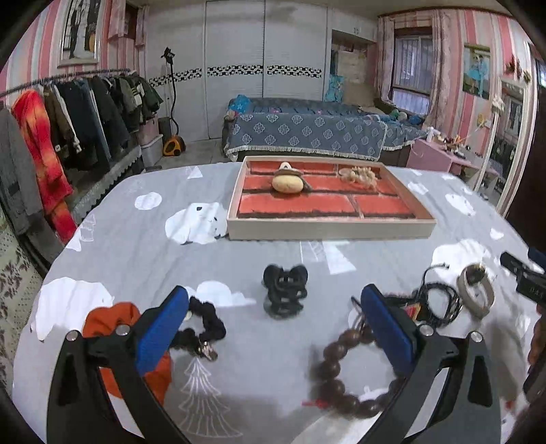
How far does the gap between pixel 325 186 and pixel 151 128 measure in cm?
280.6

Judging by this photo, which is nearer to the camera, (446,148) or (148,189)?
(148,189)

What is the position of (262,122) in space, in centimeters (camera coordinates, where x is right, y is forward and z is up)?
(-7.5, 137.5, 72.3)

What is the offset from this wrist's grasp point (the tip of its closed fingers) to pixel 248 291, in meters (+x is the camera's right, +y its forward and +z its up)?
(-0.026, 0.088, -0.039)

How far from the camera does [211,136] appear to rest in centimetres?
320.5

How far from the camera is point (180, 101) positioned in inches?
107.22

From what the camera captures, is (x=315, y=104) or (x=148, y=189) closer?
(x=148, y=189)

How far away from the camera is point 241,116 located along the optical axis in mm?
1335

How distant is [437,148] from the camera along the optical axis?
4.517ft

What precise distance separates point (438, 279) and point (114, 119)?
6.471 feet

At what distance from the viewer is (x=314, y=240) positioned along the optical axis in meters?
0.286

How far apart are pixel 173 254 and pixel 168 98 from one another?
3520 mm

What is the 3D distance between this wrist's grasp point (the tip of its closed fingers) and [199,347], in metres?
0.098

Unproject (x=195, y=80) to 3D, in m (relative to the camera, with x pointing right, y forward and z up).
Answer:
(-1.223, 2.577, 2.249)

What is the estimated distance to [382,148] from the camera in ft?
5.296

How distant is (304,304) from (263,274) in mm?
61

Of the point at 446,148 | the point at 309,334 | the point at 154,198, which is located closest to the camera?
the point at 309,334

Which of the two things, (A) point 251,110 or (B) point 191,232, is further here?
(A) point 251,110

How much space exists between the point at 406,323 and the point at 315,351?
0.413ft

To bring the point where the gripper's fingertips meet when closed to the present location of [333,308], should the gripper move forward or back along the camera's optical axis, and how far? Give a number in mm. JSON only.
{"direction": "forward", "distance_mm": 72}

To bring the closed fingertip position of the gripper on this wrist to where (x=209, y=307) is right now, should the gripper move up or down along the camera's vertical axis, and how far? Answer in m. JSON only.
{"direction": "down", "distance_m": 0.047}

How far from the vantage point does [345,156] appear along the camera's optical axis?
162.5cm

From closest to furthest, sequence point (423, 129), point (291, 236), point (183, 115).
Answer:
point (291, 236) → point (423, 129) → point (183, 115)

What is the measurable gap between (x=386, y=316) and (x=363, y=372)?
120 mm

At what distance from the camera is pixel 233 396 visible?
128 mm

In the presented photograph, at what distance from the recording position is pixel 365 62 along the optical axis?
270.2 centimetres

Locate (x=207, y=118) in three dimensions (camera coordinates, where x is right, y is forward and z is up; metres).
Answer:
(-1.074, 3.004, 1.722)
